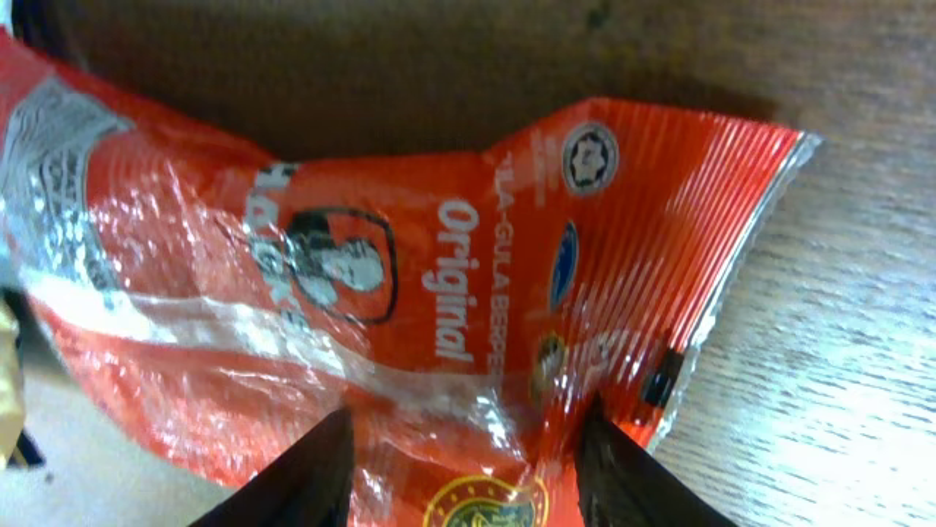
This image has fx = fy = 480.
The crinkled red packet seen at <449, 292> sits 39 mm from the gripper's fingertips.
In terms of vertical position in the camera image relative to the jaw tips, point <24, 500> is further down.
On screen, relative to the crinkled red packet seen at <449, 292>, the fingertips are lower.
